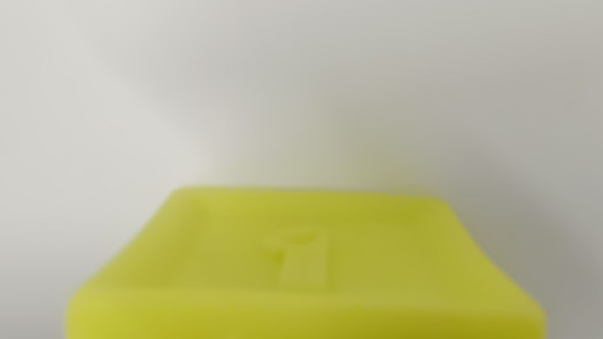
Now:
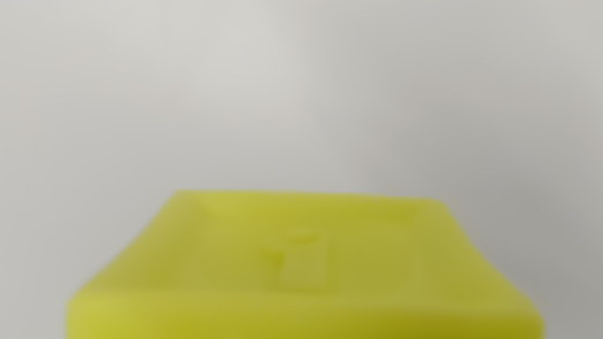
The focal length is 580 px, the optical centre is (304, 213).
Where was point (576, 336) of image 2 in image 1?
out of view
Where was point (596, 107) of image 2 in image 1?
out of view
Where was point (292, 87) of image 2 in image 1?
[279, 159]
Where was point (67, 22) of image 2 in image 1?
out of view
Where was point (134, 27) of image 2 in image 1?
out of view
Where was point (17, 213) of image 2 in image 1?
out of view
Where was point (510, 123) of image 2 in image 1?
out of view
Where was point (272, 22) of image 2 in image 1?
out of view
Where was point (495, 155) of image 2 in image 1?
out of view
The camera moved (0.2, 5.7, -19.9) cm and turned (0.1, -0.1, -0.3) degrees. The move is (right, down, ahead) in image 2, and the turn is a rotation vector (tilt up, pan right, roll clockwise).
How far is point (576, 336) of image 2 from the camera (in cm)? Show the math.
In image 1: out of view, so can't triangulate
Depth ≈ 35.8 cm
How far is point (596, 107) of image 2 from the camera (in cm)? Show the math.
In image 1: out of view, so can't triangulate
Depth ≈ 32.0 cm
